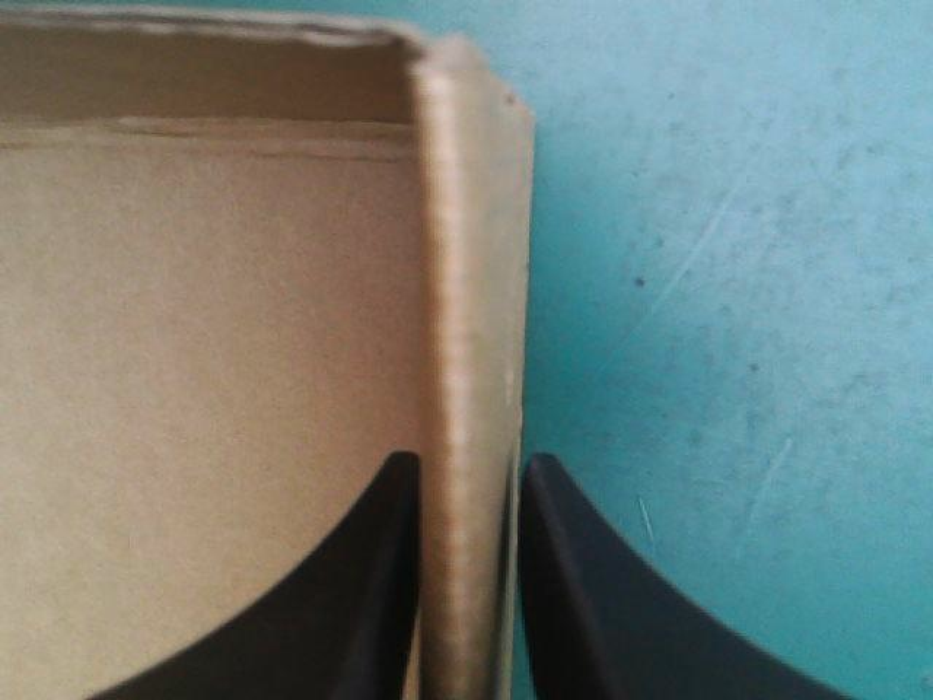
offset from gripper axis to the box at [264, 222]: left 0.048 m; up 0.034 m
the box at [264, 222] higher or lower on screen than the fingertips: higher
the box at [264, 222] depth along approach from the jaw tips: 0.062 m
